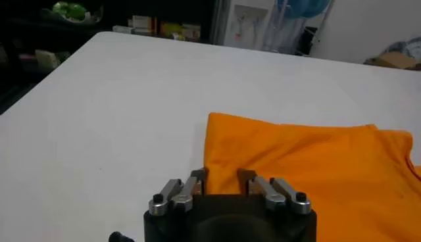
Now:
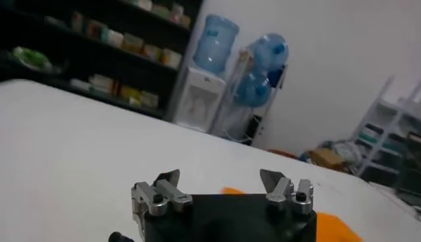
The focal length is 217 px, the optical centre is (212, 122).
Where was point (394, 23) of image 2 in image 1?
out of view
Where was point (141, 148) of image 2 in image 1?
[246, 79]
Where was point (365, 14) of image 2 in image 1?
out of view
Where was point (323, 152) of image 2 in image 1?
[391, 57]
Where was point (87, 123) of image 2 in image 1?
[184, 64]
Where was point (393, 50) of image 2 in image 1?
out of view
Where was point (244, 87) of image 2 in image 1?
out of view
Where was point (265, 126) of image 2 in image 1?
[322, 38]
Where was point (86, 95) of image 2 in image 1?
hidden
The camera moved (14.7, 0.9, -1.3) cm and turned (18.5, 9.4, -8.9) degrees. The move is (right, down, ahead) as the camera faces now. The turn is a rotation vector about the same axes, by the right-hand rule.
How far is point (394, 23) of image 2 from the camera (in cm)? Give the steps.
Same point in image 1: out of view, so can't triangulate
Depth by eye ≈ 211.4 cm
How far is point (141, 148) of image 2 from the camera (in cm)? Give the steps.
Same point in image 1: (246, 79)
Lens distortion: small
Corrected for the turn = (246, 79) rotated by (-18.5, -9.4, 8.9) degrees = (211, 153)
Shift in x = 211 - 141 = 70 px
Pixels from centre = 211 - 212 = -1 px
Depth = (focal length · move right - pixels from centre · move ahead) / shift = (217 · 14.7 - (-1) · (-1.3)) / 70 = (3189.9 - 1.3) / 70 = 3188.6 / 70 = 45.6 cm
